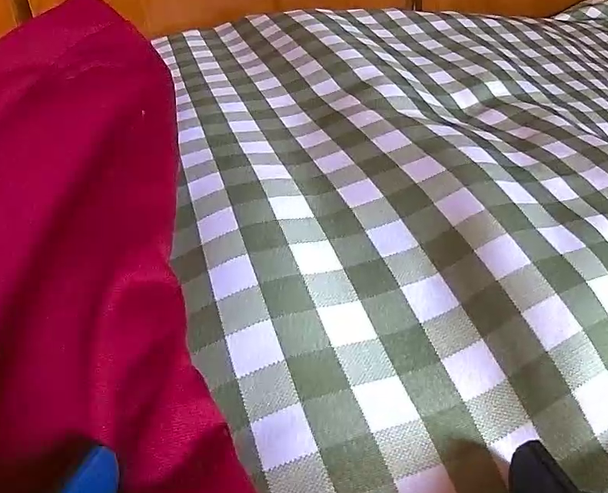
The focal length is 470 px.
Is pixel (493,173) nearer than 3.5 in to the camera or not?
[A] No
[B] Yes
[A]

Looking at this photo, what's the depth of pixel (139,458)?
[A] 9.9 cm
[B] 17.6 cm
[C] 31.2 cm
[A]

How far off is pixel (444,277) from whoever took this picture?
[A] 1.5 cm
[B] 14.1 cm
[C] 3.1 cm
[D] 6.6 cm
[B]

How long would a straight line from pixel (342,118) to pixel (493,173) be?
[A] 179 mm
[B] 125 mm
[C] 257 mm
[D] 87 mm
[D]

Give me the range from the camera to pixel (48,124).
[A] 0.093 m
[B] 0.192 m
[B]

